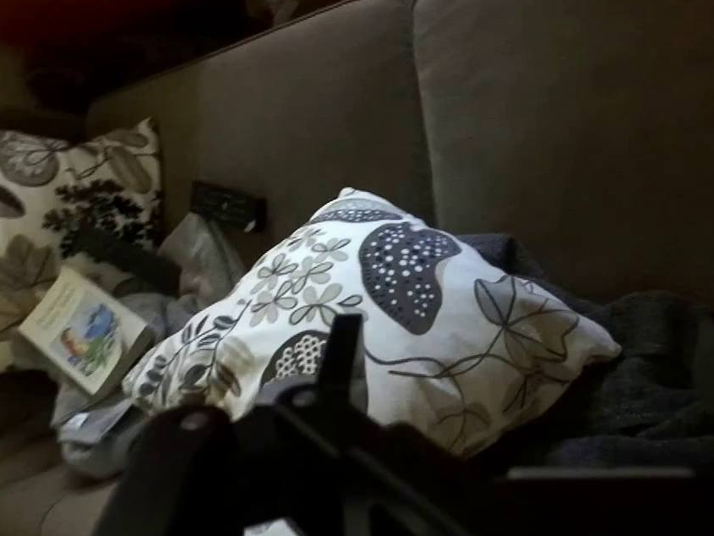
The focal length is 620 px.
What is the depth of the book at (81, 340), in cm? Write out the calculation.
True size ≈ 14.7 cm
Edge pixels: (55, 378), (113, 297)
Apparent size = √((113 - 55)² + (378 - 297)²) = 100 px
Distance from the camera = focal length · true size / apparent size = 620 · 14.7 / 100 = 91.1 cm
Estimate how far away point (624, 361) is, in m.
0.59
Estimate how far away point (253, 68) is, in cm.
95.0
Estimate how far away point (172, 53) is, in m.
1.26
